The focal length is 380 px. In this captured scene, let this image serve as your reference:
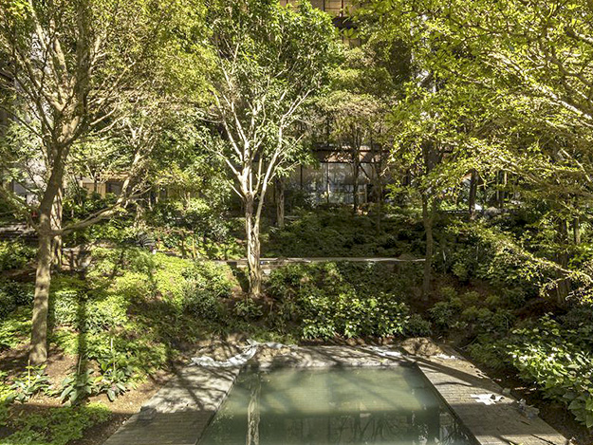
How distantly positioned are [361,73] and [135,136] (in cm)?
796

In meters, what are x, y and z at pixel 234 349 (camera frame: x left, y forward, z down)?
(1.59, 10.51, 3.54)

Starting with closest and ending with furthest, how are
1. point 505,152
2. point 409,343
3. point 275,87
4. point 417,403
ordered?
point 505,152
point 417,403
point 409,343
point 275,87

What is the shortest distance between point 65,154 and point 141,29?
2.82 meters

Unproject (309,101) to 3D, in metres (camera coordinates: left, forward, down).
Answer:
(-0.59, 13.06, -4.06)

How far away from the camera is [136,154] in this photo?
948 cm

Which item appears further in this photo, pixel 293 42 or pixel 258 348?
pixel 293 42

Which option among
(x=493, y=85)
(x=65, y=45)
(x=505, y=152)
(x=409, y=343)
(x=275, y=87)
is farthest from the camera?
(x=275, y=87)

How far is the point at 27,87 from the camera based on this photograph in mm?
8409

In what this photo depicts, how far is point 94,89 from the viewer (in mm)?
8252

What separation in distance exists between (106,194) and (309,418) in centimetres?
1701

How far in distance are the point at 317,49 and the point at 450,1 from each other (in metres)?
10.2

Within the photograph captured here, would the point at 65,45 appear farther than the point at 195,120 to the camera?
No

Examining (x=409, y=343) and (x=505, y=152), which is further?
(x=409, y=343)

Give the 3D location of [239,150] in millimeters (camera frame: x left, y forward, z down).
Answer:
(1752, 12982, -2364)

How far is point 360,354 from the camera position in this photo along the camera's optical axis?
9.82 metres

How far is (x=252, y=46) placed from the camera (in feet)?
39.1

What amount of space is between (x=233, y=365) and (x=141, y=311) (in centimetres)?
327

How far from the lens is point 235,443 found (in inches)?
244

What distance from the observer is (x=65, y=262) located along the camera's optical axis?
43.5 feet

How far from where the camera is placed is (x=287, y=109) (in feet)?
43.3

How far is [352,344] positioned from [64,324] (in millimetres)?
7330

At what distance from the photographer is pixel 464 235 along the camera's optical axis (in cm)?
1428
